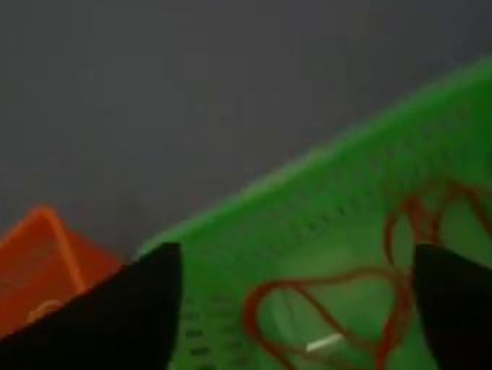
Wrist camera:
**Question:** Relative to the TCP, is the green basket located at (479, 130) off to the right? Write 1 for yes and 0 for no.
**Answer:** 1

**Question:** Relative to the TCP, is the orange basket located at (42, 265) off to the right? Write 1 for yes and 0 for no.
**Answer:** 0

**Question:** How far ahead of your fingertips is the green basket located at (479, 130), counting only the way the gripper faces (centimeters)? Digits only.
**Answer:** 8.0

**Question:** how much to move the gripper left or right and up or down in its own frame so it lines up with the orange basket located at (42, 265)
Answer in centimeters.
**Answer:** 11.4 left, 6.0 down

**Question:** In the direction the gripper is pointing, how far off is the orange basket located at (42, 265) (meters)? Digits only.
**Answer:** 0.098

